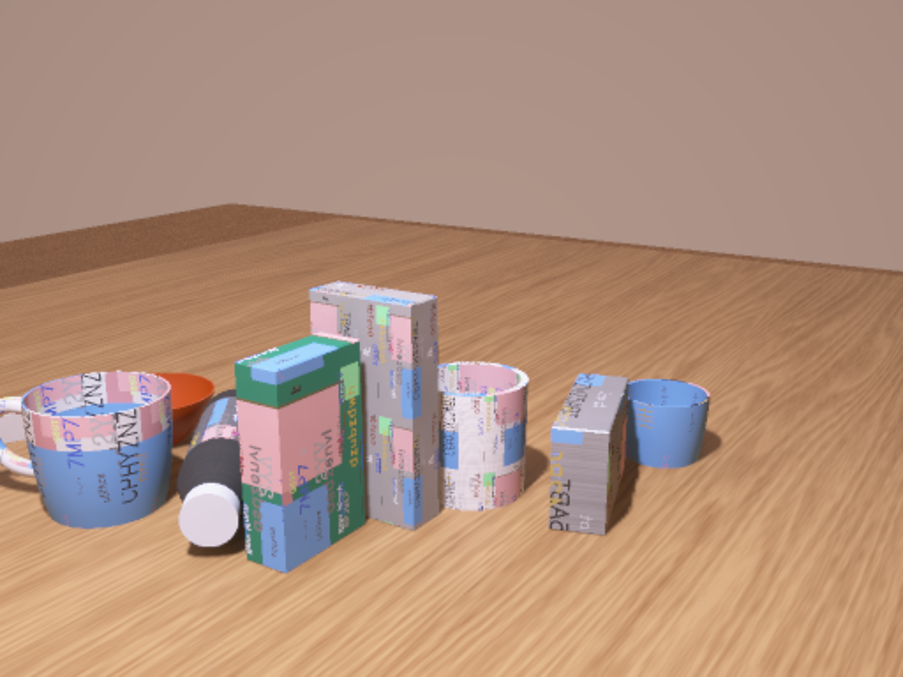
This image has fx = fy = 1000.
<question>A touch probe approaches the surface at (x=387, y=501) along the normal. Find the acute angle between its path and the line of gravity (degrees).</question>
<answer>~90°.</answer>
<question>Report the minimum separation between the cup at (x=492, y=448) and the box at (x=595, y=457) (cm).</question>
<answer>~2.2 centimetres.</answer>
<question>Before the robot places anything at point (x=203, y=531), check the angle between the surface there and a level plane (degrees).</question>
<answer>~90°.</answer>
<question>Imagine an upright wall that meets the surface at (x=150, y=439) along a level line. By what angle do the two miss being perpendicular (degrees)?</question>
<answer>~87°.</answer>
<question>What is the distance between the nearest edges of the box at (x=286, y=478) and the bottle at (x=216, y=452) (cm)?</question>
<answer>~0.4 centimetres.</answer>
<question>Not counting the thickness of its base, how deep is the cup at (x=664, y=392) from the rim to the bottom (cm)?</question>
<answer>~3.9 centimetres.</answer>
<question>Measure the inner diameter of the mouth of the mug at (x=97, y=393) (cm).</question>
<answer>~7.8 centimetres.</answer>
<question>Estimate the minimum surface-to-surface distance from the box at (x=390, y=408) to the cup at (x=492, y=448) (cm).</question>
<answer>~0.9 centimetres.</answer>
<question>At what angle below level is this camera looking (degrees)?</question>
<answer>~16°.</answer>
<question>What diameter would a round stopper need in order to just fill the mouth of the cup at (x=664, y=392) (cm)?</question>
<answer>~5.3 centimetres.</answer>
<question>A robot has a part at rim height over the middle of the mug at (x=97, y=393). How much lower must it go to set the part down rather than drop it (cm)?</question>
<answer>~6.6 centimetres.</answer>
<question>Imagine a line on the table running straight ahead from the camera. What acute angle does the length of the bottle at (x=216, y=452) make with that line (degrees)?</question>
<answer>~6°.</answer>
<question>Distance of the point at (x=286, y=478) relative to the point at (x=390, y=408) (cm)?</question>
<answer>~7.3 centimetres.</answer>
